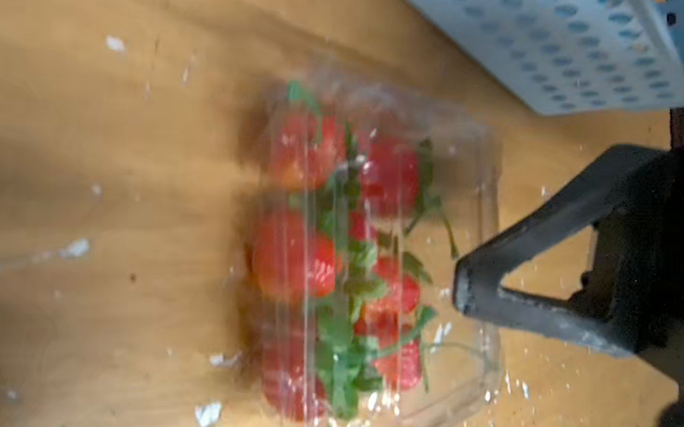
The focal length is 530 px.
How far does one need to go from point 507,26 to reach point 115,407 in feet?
0.649

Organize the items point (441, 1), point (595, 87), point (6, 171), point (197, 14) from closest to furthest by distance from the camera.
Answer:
point (6, 171)
point (197, 14)
point (441, 1)
point (595, 87)

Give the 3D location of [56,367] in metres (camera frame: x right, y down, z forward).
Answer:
(-0.065, 0.033, 0.117)

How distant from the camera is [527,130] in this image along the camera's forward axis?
335 mm

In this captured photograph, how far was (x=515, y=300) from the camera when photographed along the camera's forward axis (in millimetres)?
169

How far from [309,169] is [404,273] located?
0.174 ft

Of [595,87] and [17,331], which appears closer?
[17,331]

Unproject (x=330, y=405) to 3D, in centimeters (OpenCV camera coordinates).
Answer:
(-0.4, 5.2, 15.8)

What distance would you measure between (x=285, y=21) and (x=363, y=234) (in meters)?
0.070

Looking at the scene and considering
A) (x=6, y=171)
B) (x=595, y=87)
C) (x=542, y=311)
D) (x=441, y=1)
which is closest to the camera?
(x=6, y=171)

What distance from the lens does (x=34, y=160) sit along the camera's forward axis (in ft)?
0.370

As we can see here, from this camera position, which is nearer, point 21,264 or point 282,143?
point 21,264

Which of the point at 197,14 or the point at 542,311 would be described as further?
the point at 542,311

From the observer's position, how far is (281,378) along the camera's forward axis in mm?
156

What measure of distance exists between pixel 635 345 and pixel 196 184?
158 millimetres

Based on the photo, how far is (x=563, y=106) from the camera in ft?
1.035

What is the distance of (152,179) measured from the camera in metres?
0.136

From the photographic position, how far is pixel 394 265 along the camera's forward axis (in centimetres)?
18.0

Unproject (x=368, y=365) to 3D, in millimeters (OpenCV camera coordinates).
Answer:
(7, 43, 167)

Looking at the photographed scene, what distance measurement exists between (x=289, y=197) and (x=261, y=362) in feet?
0.162

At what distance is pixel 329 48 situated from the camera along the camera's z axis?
19.2 centimetres

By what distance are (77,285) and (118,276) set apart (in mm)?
10

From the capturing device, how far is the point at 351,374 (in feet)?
0.530
